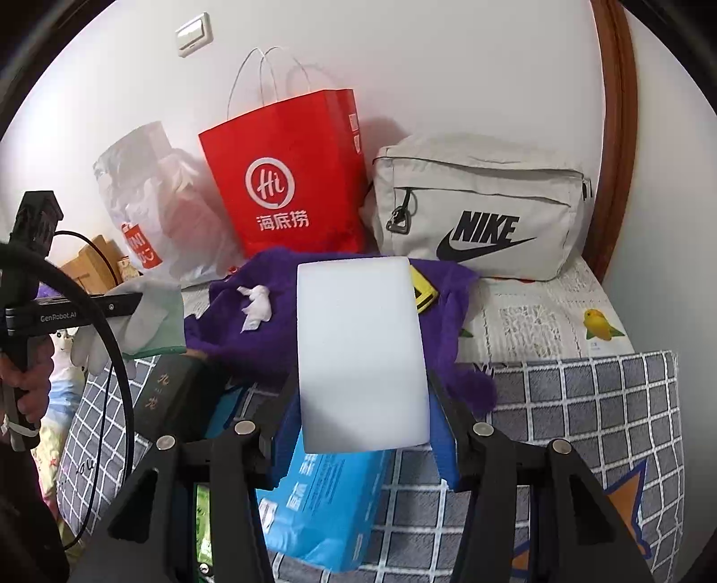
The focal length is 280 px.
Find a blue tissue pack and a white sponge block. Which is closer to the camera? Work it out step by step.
Blue tissue pack: at (317, 519), depth ≈ 14.1 cm
White sponge block: at (362, 367), depth ≈ 10.0 cm
Depths: 10.0 < 14.1
Answer: white sponge block
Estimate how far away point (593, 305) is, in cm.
30.6
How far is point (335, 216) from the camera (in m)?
0.38
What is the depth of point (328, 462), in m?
0.17
